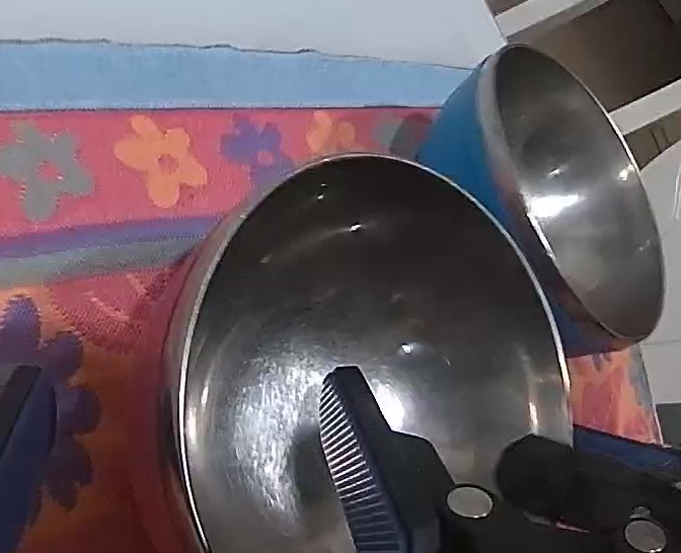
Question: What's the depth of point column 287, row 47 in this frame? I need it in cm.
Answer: 24.1 cm from the camera.

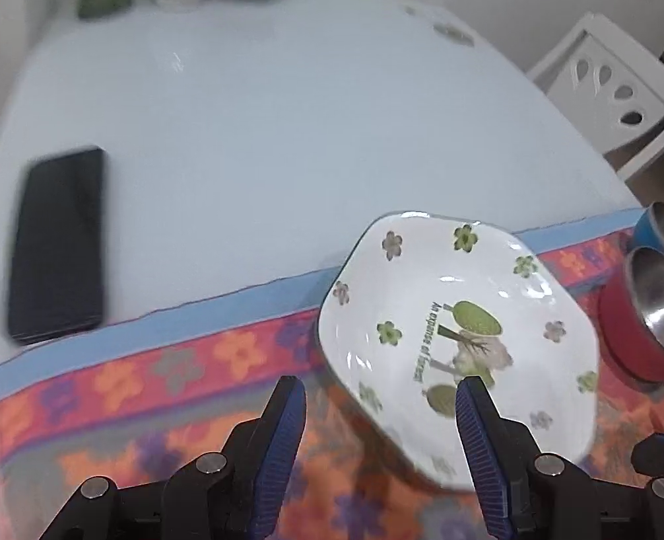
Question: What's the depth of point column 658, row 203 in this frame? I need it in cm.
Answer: 33.5 cm from the camera.

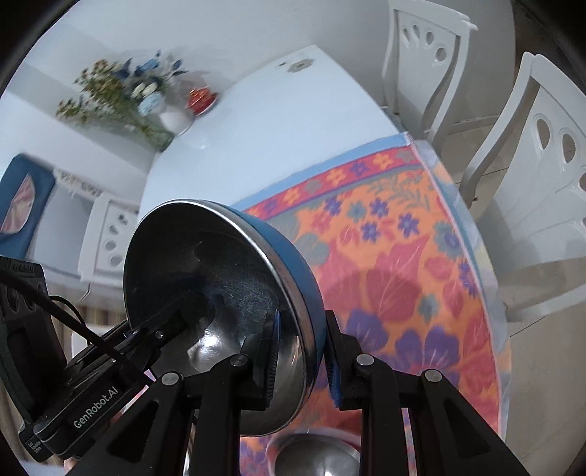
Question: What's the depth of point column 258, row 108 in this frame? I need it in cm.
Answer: 49.2 cm from the camera.

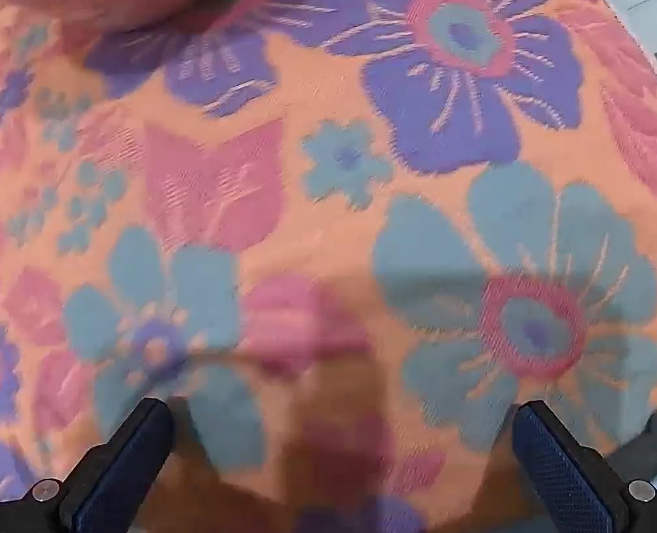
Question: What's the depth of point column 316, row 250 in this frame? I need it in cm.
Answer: 10.1 cm from the camera.

